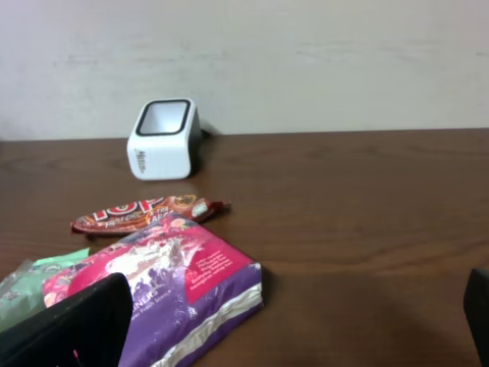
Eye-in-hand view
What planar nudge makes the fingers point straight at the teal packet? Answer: Left 216 mm, down 118 mm.
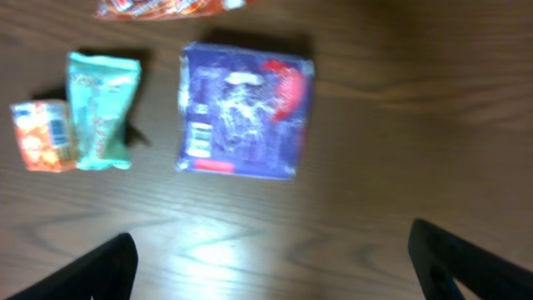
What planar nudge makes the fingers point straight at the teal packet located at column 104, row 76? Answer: Left 164 mm, up 25 mm.
